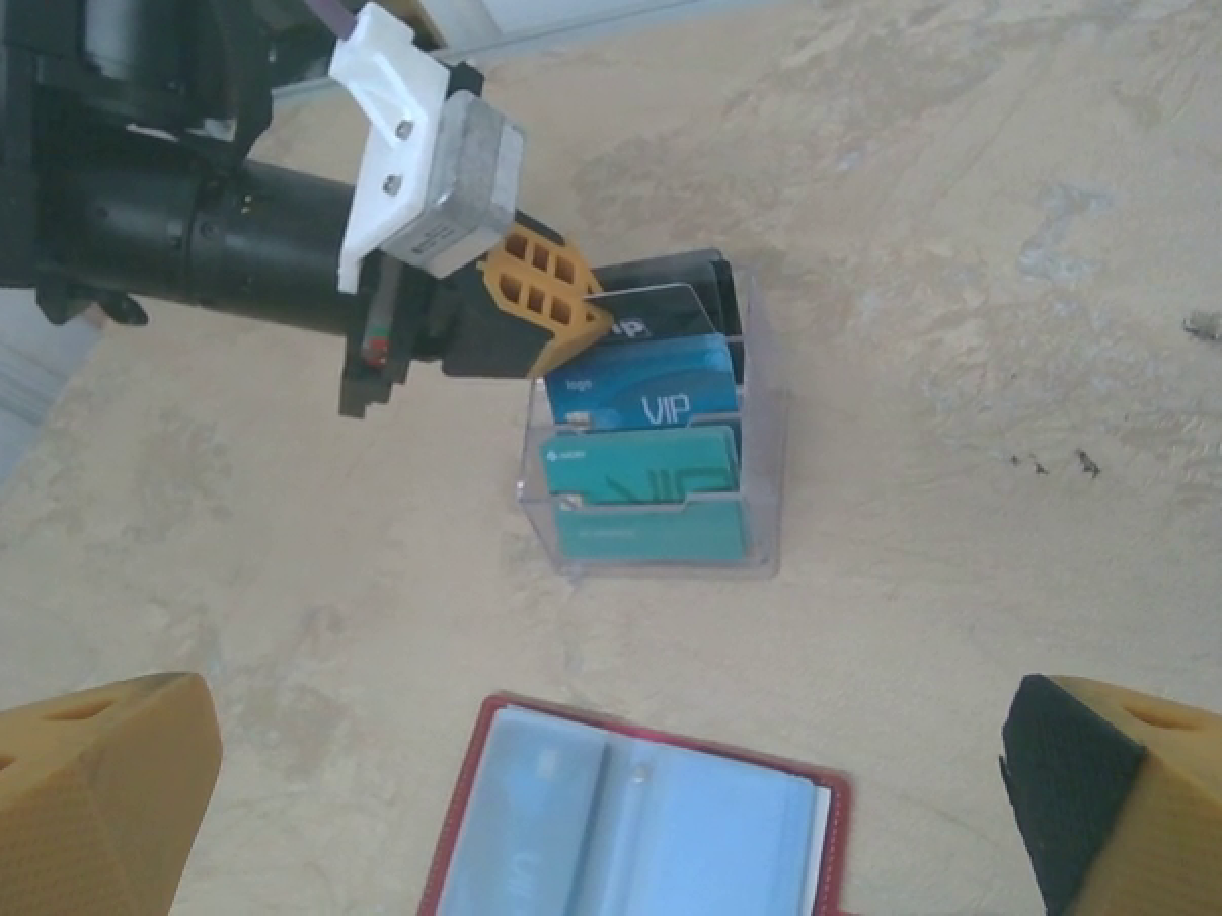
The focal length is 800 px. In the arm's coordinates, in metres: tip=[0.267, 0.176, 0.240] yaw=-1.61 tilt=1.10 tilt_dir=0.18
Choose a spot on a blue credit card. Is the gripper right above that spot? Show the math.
Blue credit card: at (673, 379)
Going straight down, the gripper lands at: (889, 871)
Error right in the picture ≈ -0.046 m
Error up in the picture ≈ 0.180 m
Picture right, in the arm's axes = (cos(yaw), sin(yaw)) = (cos(-1.61), sin(-1.61)) = (-0.039, -0.999)
Picture up, in the arm's axes = (-sin(yaw), cos(yaw)) = (0.999, -0.039)
Move = error right · picture right + error up · picture up = -0.046 · (-0.039, -0.999) + 0.180 · (0.999, -0.039) = (0.182, 0.039) m
Target = tip + move = (0.267, 0.176) + (0.182, 0.039) = (0.449, 0.215) m
Length of the move = √(0.182² + 0.039²) = 0.186 m
Lined up (within 0.02 m)? 0.186 ≥ 0.02, so no
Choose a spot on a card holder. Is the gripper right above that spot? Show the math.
Card holder: at (700, 531)
Going straight down, the gripper lands at: (889, 871)
Error right in the picture ≈ -0.050 m
Error up in the picture ≈ 0.125 m
Picture right, in the arm's axes = (cos(yaw), sin(yaw)) = (cos(-1.61), sin(-1.61)) = (-0.039, -0.999)
Picture up, in the arm's axes = (-sin(yaw), cos(yaw)) = (0.999, -0.039)
Move = error right · picture right + error up · picture up = -0.050 · (-0.039, -0.999) + 0.125 · (0.999, -0.039) = (0.127, 0.045) m
Target = tip + move = (0.267, 0.176) + (0.127, 0.045) = (0.394, 0.221) m
Length of the move = √(0.127² + 0.045²) = 0.135 m
Lined up (within 0.02 m)? 0.135 ≥ 0.02, so no
